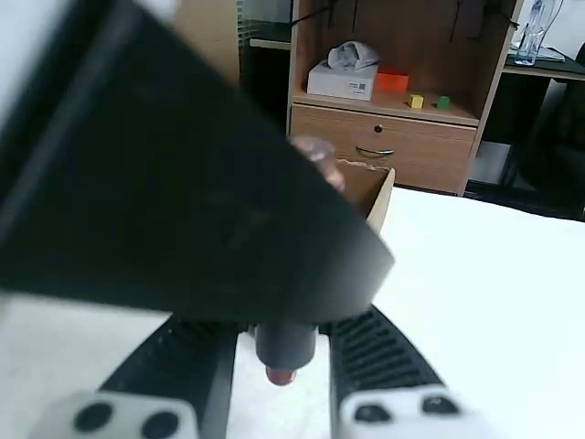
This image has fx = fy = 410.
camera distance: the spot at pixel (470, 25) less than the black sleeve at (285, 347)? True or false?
False.
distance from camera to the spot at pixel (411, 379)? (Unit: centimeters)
About 8.6 centimeters.
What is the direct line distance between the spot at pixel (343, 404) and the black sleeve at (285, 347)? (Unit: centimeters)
Around 5.5 centimeters, point to point.
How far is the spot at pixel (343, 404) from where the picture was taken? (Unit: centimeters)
The camera is 7.9 centimeters from the spot at pixel (343, 404).
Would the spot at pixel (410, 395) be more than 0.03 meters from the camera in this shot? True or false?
True.
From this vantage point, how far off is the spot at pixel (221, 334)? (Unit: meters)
Depth: 0.102 meters.
